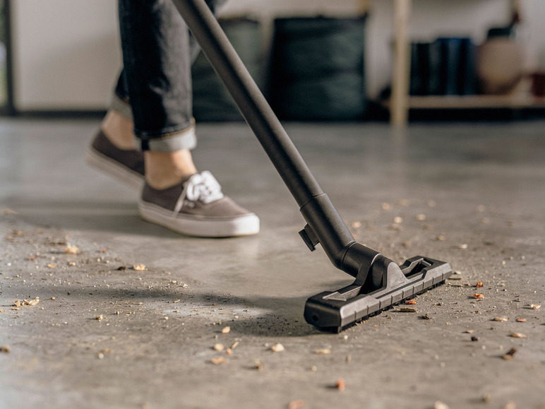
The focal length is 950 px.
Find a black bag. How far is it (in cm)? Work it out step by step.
Pixel: (318, 68)
Edges: (317, 119), (319, 17)
Size in the image = √((319 − 317)² + (119 − 17)²) = 102 px
Real size ≈ 51.0 cm
Depth = focal length × real size / size in the image = 950 × 51.0 / 102 = 475.0 cm
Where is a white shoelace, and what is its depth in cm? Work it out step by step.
Pixel: (200, 190)
Edges: (174, 206), (217, 181)
Size in the image = √((217 − 174)² + (206 − 181)²) = 50 px
Real size ≈ 10.3 cm
Depth = focal length × real size / size in the image = 950 × 10.3 / 50 = 195.7 cm
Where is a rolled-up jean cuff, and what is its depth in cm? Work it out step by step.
Pixel: (169, 141)
Edges: (135, 146), (196, 138)
Size in the image = √((196 − 135)² + (146 − 138)²) = 62 px
Real size ≈ 12.8 cm
Depth = focal length × real size / size in the image = 950 × 12.8 / 62 = 196.1 cm
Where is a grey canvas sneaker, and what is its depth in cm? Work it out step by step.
Pixel: (196, 209)
Edges: (141, 198), (258, 222)
Size in the image = √((258 − 141)² + (222 − 198)²) = 119 px
Real size ≈ 24.5 cm
Depth = focal length × real size / size in the image = 950 × 24.5 / 119 = 195.6 cm
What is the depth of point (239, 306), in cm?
152.6
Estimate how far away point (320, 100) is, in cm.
474.4
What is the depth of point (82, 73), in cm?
528.2
